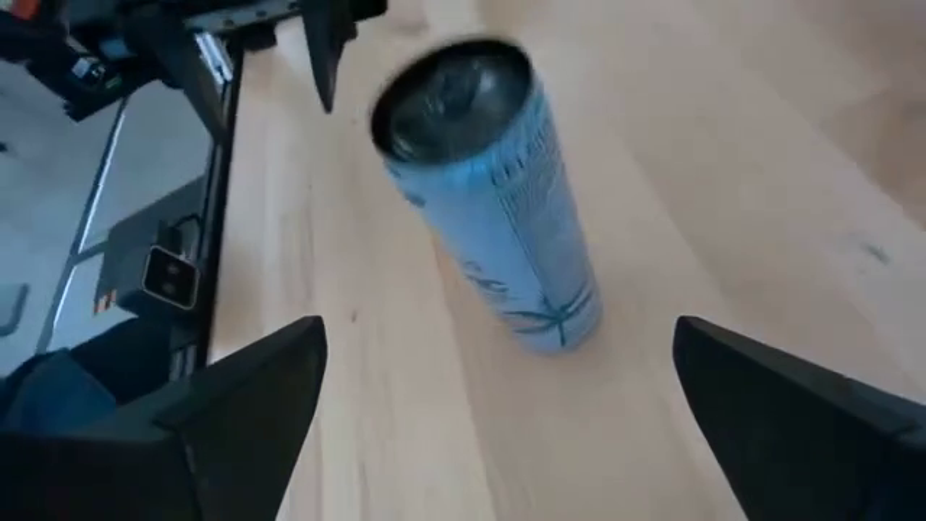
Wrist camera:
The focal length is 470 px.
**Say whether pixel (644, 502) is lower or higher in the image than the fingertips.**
In the image, pixel (644, 502) appears lower than the fingertips.

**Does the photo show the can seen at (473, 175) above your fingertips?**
Yes.

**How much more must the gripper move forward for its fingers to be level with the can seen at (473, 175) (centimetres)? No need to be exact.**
The can seen at (473, 175) is 5 cm ahead.

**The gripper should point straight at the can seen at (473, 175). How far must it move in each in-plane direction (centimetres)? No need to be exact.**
I'd say 1 cm to the left and 3 cm up.

